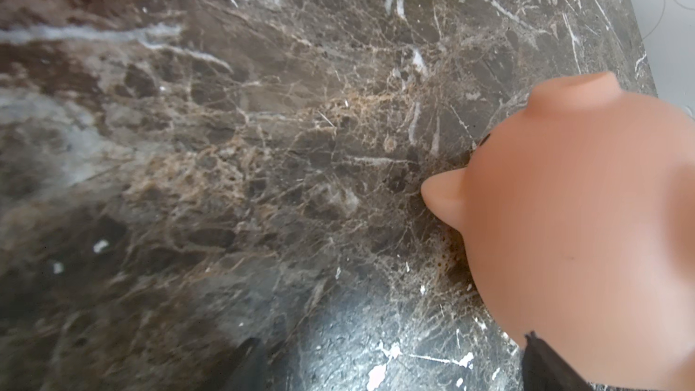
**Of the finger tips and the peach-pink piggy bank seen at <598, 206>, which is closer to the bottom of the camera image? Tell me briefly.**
The finger tips are nearer the bottom of the camera image than the peach-pink piggy bank seen at <598, 206>.

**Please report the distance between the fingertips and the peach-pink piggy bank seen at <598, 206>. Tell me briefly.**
7.8 centimetres away.

